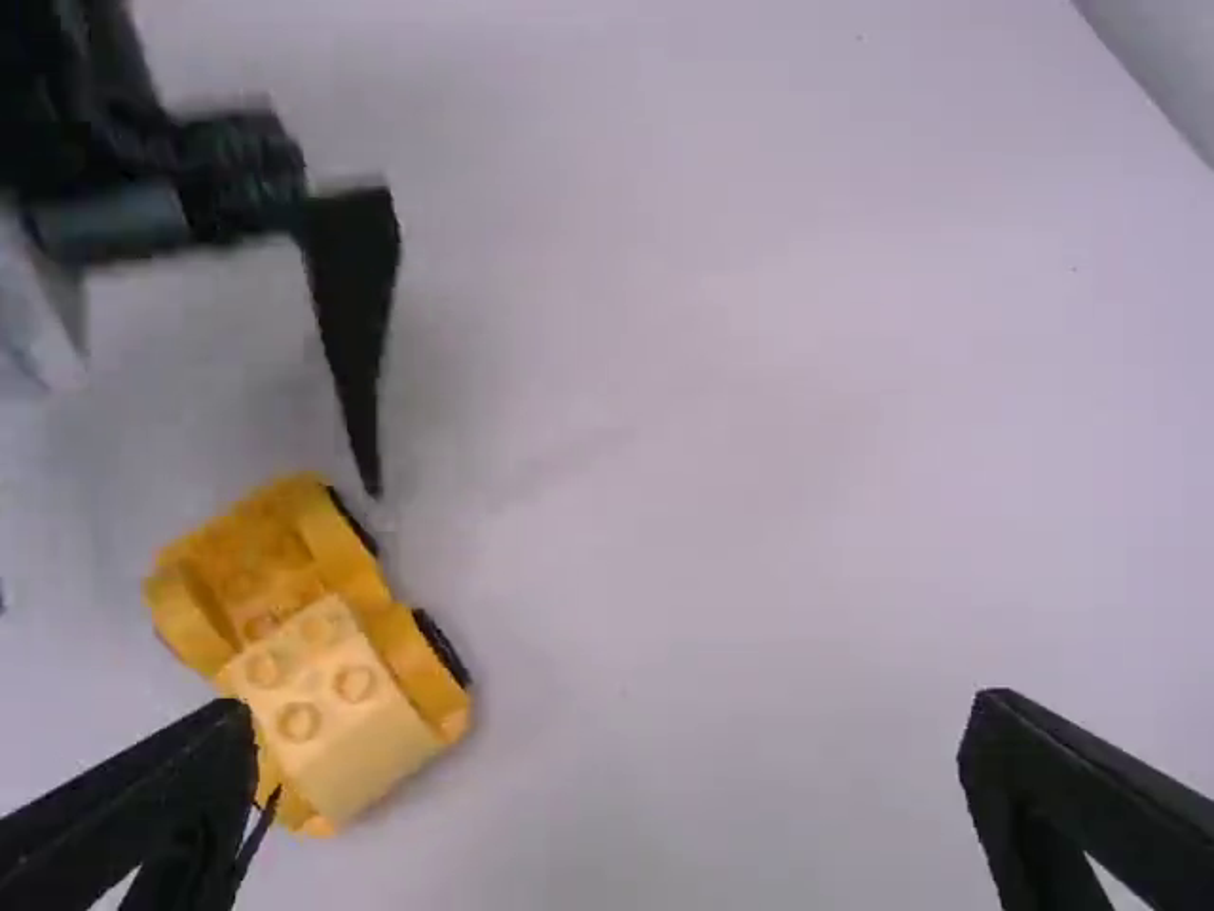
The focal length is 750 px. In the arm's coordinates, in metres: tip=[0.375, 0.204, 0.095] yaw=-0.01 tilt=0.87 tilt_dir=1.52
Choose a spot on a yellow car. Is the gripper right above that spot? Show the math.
Yellow car: at (272, 598)
Going straight down, the gripper lands at: (593, 767)
Offset right in the image ≈ -0.092 m
Offset up in the image ≈ 0.043 m
Image right, in the arm's axes = (cos(yaw), sin(yaw)) = (cos(-0.01), sin(-0.01)) = (1.000, -0.010)
Image up, in the arm's axes = (-sin(yaw), cos(yaw)) = (0.010, 1.000)
Move = offset right × image right + offset up × image up = -0.092 × (1.000, -0.010) + 0.043 × (0.010, 1.000) = (-0.092, 0.044) m
New position = tip + move = (0.375, 0.204) + (-0.092, 0.044) = (0.283, 0.248) m
Distance to move = √((-0.092)² + 0.044²) = 0.102 m
Lined up (within 0.02 m)? 0.102 ≥ 0.02, so no
